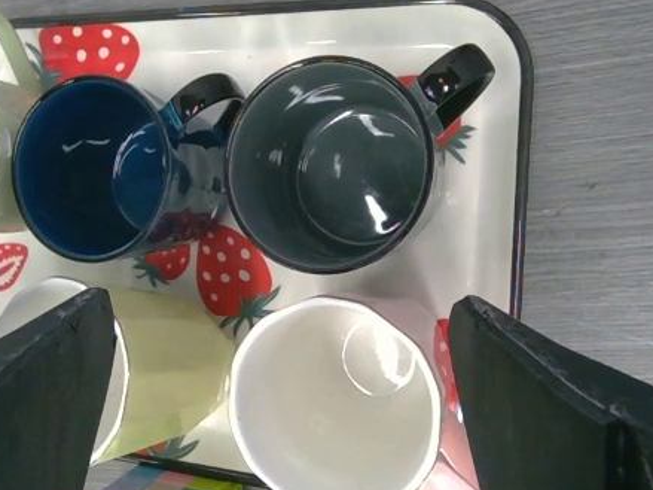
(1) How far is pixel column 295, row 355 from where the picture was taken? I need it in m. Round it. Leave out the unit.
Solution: 0.28
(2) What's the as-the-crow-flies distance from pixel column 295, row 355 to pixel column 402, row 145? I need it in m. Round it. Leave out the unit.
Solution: 0.13
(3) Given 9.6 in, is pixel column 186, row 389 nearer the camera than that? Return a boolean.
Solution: False
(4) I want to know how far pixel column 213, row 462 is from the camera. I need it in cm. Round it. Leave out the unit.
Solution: 37
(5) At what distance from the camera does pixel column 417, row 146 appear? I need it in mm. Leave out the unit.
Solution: 333
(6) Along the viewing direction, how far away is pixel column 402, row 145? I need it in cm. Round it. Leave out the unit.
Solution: 34
